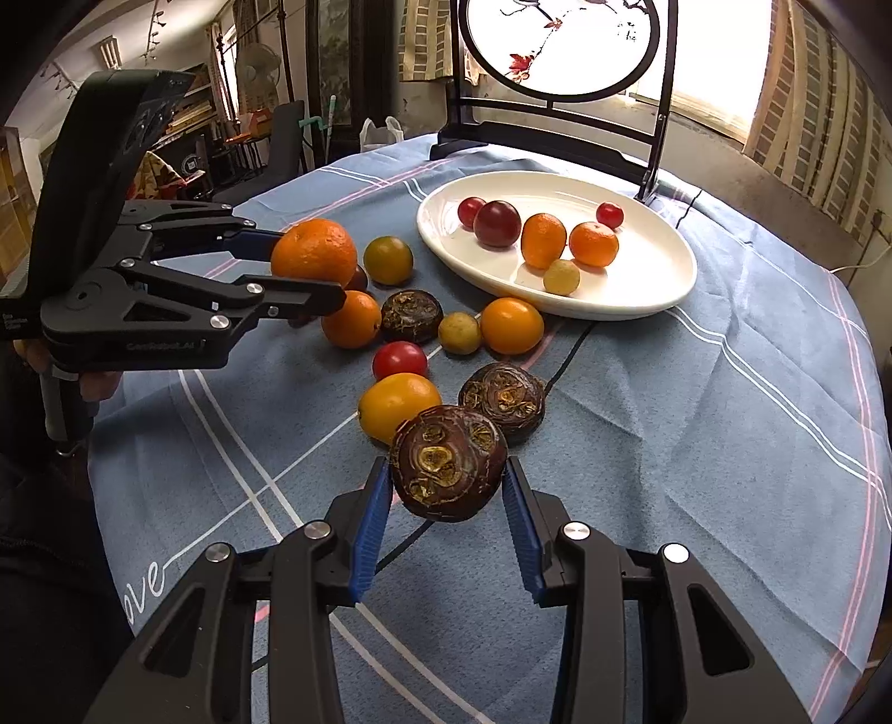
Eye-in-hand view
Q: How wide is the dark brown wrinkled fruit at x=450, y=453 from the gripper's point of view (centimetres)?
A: 4 cm
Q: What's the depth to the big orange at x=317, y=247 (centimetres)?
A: 14 cm
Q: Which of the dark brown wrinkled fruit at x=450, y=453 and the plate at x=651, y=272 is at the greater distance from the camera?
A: The plate
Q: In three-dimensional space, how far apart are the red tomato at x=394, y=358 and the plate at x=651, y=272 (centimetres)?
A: 24 cm
